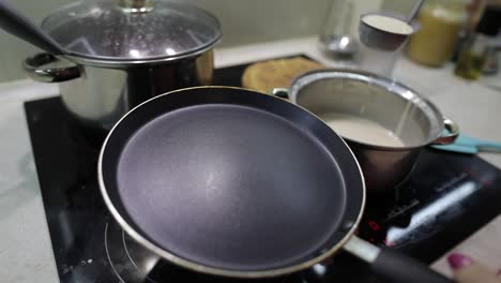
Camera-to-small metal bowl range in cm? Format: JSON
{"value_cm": 63.4}
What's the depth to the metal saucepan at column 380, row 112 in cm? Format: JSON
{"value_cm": 60.5}
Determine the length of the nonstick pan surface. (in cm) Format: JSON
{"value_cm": 24.2}
